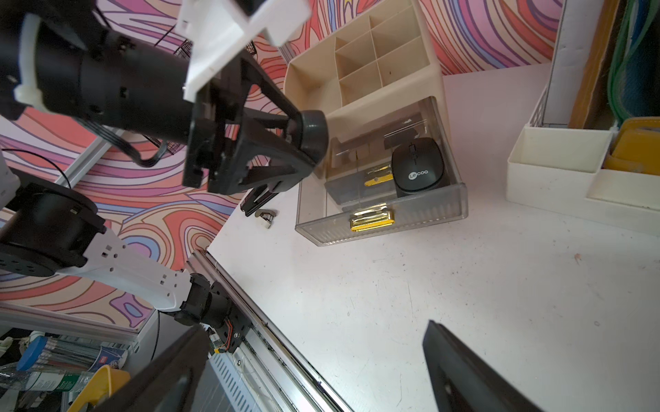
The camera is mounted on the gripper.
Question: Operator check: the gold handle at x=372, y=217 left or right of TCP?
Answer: Right.

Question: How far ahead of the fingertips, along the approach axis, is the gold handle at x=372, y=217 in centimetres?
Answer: 17.1 centimetres.

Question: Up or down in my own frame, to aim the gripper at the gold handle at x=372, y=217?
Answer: Down.

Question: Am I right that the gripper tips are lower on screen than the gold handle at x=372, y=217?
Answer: Yes.

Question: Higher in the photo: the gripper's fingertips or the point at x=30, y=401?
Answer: The gripper's fingertips.

